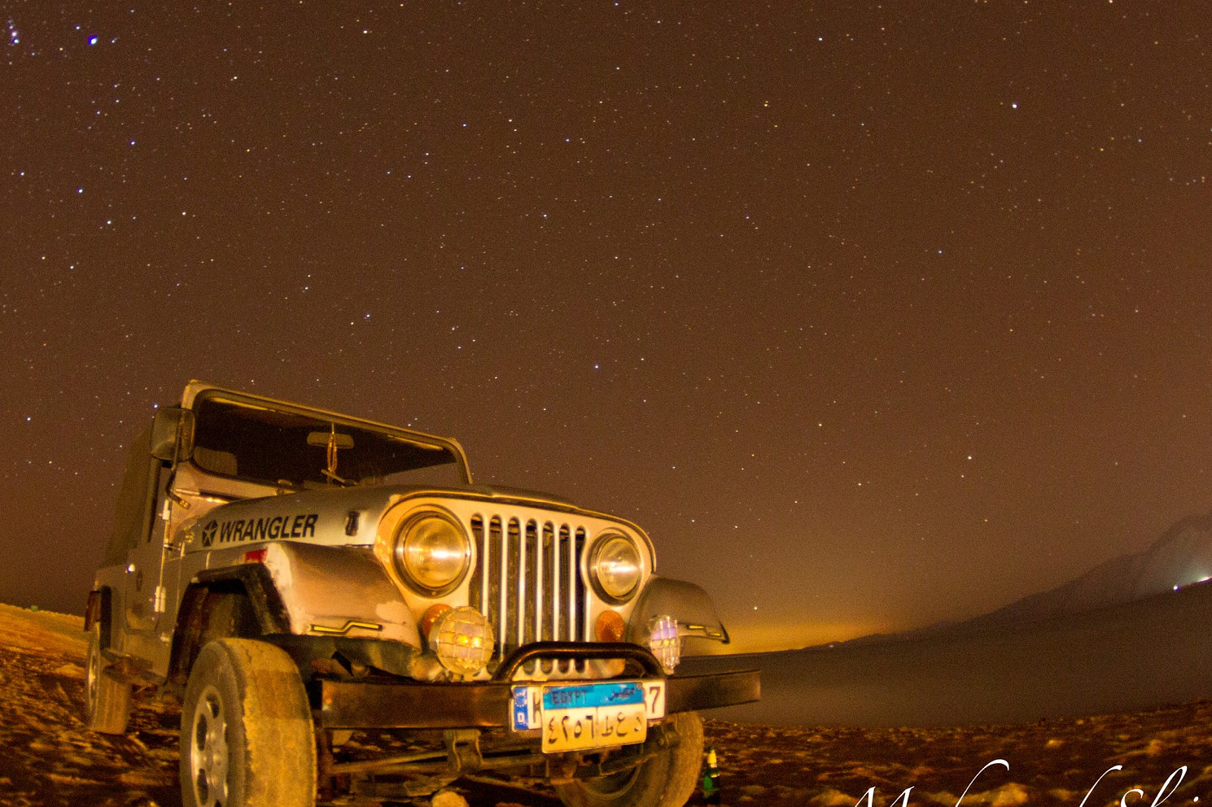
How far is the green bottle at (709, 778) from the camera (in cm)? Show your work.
Edges: (708, 745), (711, 804)
Physical size ≈ 30.8 cm
Apparent size = sqrt((711 - 708)^2 + (804 - 745)^2) = 59 px
Focal length ≈ 860 px
Distance from the camera = focal length * physical size / apparent size = 860 * 30.8 / 59 = 448.9 cm
